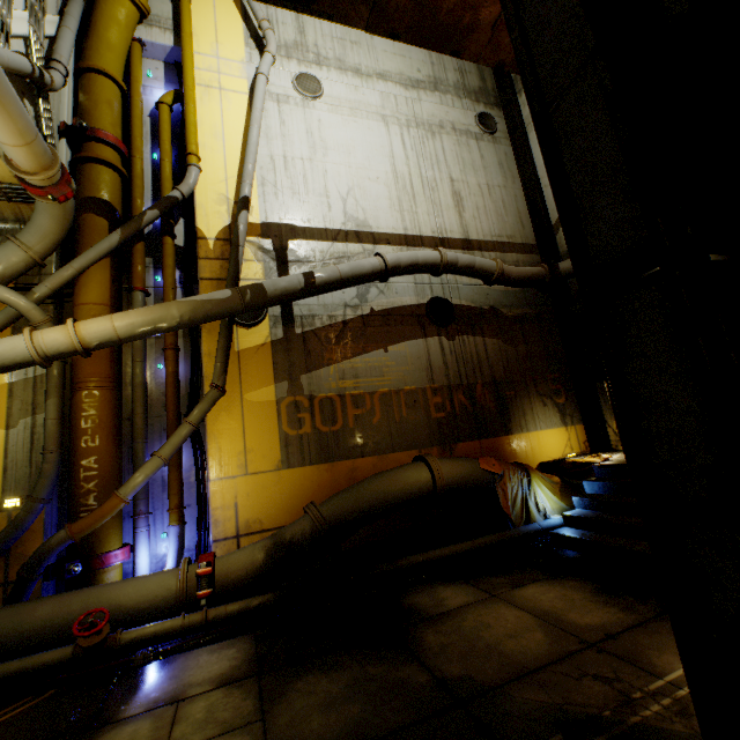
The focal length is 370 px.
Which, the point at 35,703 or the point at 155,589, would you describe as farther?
the point at 155,589

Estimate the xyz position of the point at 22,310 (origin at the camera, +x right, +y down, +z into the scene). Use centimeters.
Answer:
(-559, -96, 596)

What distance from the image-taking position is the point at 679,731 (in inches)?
97.5

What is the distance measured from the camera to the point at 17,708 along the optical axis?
388 cm

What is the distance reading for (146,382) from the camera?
22.8ft

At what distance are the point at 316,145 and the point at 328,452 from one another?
766 cm

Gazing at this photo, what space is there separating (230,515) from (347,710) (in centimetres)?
436

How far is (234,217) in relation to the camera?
26.9 ft

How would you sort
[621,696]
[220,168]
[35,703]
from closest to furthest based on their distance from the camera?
[621,696], [35,703], [220,168]

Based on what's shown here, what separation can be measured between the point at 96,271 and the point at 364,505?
646 cm

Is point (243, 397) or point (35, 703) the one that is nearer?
point (35, 703)

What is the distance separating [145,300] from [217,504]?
13.8ft

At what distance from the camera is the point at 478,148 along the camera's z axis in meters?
11.4

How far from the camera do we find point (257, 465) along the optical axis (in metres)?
7.14

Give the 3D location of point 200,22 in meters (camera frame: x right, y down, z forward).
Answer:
(-4.20, -8.61, 9.16)

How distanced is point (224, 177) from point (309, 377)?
4955mm

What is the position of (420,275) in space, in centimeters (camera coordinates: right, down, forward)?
(129, -242, 949)

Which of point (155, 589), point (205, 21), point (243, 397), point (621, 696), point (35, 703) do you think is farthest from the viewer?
point (205, 21)

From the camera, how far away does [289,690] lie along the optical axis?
3.51m

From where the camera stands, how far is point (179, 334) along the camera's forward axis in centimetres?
767

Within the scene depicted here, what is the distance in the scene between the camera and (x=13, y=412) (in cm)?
611

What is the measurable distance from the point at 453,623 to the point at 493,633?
0.49 meters

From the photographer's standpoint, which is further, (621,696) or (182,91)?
(182,91)
